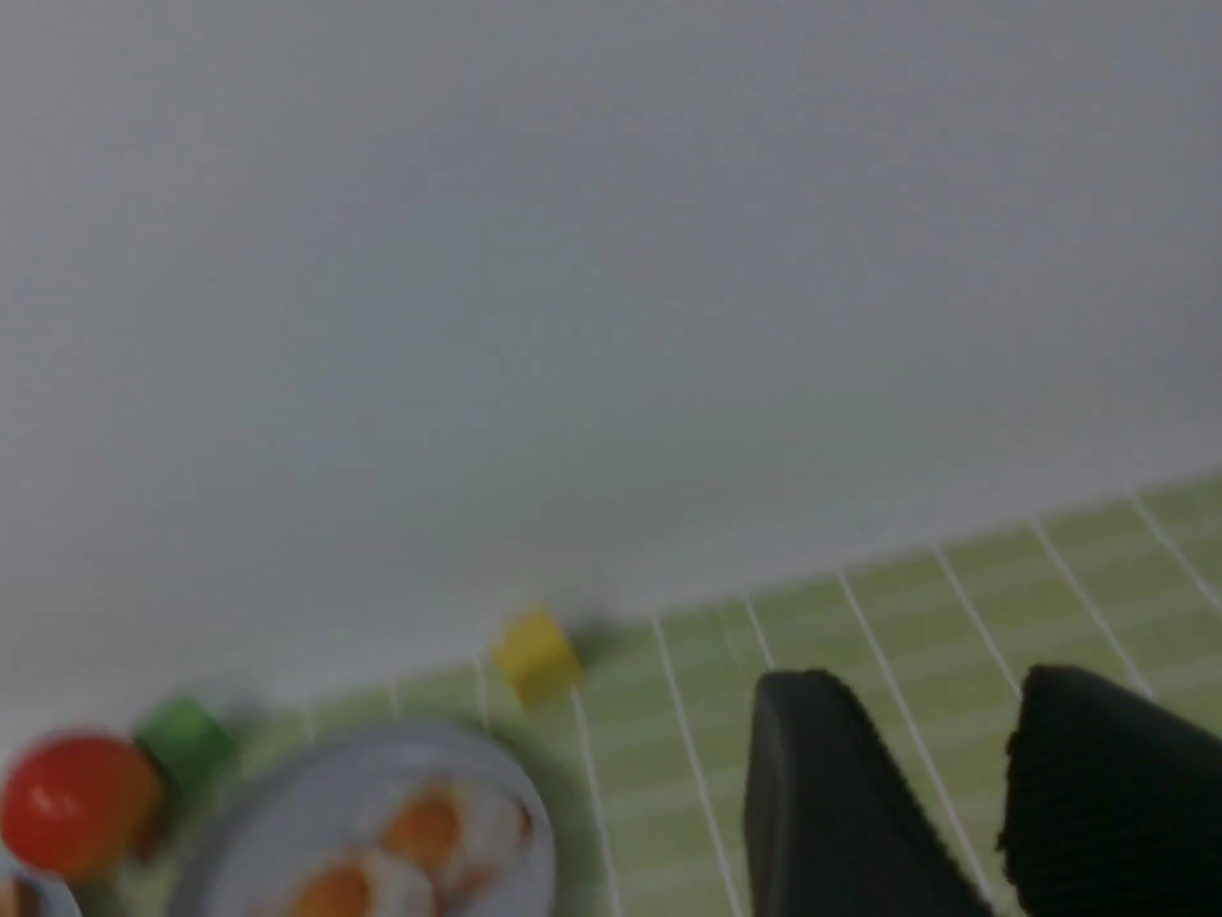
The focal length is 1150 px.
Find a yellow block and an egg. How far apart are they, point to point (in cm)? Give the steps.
Yellow block: at (537, 664), depth ≈ 56.6 cm
Egg: at (458, 825), depth ≈ 54.1 cm
Gap across the image ≈ 8.1 cm
Depth gap = 56.6 − 54.1 = 2.5 cm
Total distance = √(gap across the image² + depth gap²) = √(8.1² + 2.5²) = 8.5 cm
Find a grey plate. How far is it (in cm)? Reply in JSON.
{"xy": [317, 806], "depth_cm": 57.9}
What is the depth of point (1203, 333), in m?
0.537
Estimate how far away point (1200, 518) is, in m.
0.550
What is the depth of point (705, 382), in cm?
53.3
